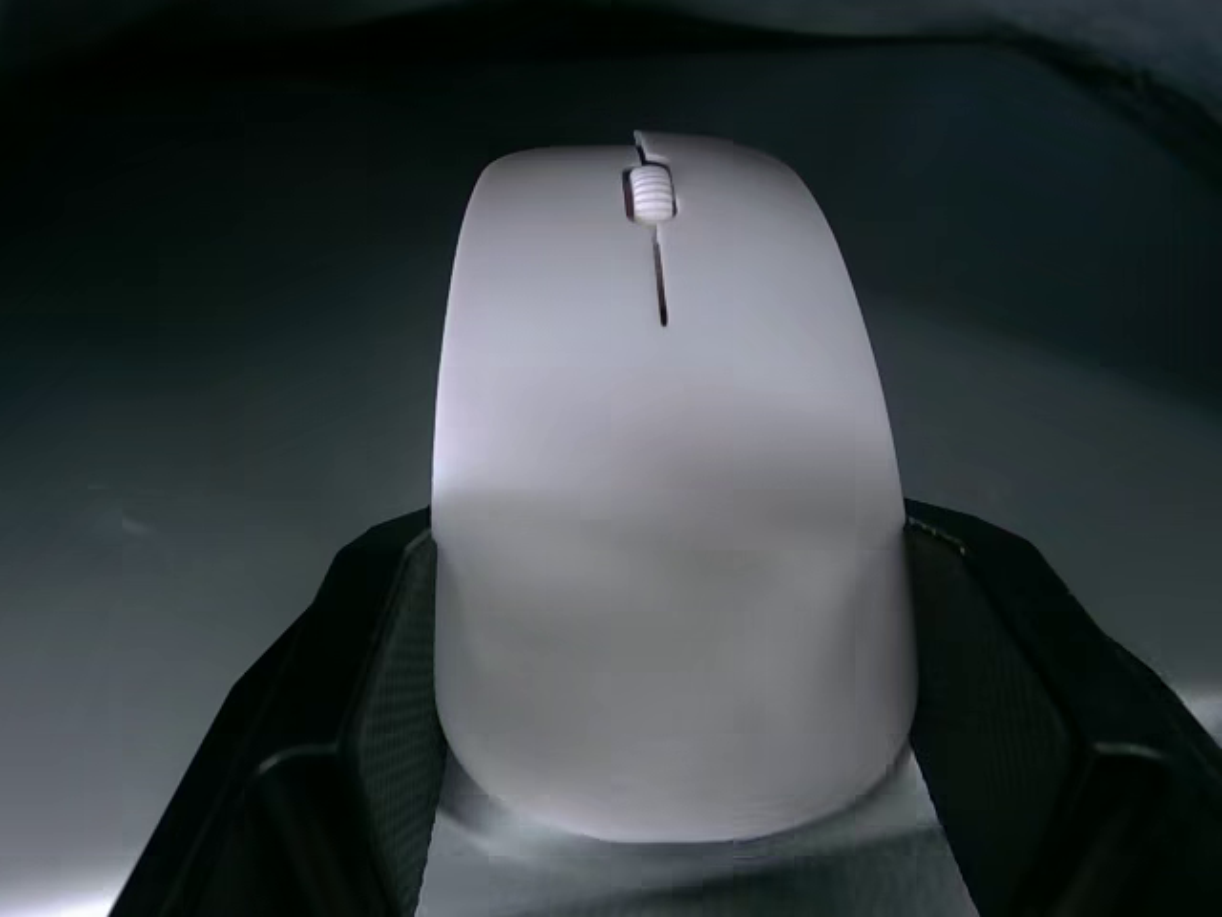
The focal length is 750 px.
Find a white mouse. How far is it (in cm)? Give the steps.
Position in the image: (676, 658)
Endpoints: (433, 493), (897, 482)
Span in pixels = √((897 - 433)² + (493 - 482)²) = 464 px
Real span ≈ 5.3 cm
Distance = focal length × real span / span in pixels = 750 × 5.3 / 464 = 8.6 cm
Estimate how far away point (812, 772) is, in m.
0.081
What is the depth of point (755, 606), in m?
0.080
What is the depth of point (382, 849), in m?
0.064
